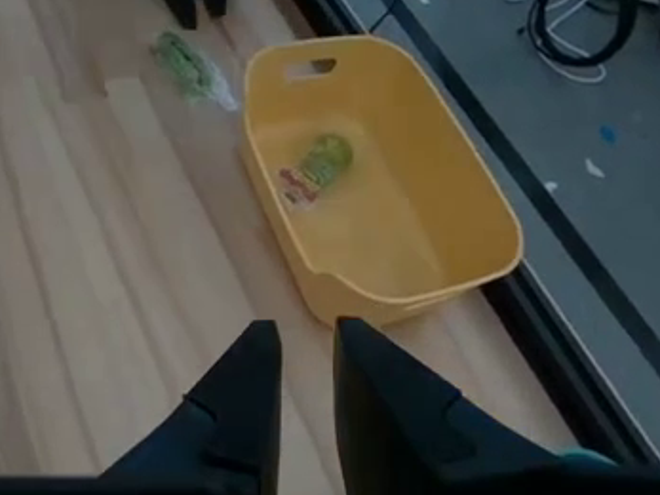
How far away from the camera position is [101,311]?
282mm

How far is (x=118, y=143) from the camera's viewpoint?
0.333m

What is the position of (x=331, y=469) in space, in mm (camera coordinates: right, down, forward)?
(0, 100, 284)

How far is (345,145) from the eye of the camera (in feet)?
1.222

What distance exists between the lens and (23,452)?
241 millimetres

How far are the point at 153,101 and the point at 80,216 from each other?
3.58 inches

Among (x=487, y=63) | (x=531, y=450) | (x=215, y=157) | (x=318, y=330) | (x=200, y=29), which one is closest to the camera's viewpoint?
(x=531, y=450)

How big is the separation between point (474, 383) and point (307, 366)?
0.293ft

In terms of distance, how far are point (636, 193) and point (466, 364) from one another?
162.4 cm

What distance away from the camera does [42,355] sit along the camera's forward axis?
263 millimetres

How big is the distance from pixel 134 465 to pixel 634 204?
1877 millimetres

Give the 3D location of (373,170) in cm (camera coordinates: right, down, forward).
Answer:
(2.4, -4.6, 37.8)

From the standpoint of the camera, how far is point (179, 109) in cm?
36.0

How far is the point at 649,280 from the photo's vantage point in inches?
63.89

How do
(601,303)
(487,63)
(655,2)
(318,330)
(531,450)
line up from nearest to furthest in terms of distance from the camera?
1. (531,450)
2. (318,330)
3. (601,303)
4. (487,63)
5. (655,2)

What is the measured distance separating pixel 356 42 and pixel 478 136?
1.420 metres

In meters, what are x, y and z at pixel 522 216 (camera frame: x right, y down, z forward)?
(0.458, -0.077, 1.598)

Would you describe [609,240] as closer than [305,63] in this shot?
No

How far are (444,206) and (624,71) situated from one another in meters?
1.974

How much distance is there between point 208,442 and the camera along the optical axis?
6.3 centimetres

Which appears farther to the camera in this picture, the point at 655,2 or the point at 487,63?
the point at 655,2

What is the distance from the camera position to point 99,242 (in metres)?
0.300

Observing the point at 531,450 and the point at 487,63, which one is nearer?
the point at 531,450
